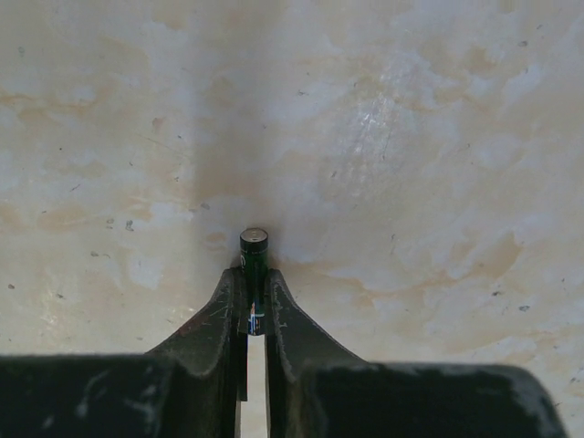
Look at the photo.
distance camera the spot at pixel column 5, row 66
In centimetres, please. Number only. 10.9
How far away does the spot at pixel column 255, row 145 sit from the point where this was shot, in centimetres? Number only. 12.7
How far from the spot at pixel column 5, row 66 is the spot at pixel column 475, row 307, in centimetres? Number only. 18.7
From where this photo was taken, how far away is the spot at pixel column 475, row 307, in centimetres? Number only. 16.6
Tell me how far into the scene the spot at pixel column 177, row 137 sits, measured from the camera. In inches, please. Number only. 4.9
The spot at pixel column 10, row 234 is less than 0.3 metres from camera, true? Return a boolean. True
